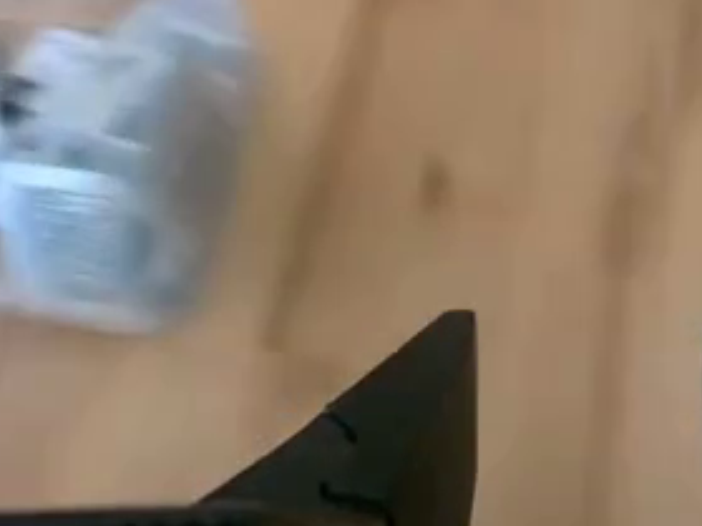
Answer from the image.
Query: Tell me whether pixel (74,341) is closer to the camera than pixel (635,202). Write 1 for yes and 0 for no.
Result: 0
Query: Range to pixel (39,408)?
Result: About 30.4 centimetres.
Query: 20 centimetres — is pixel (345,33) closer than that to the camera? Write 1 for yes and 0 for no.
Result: 0
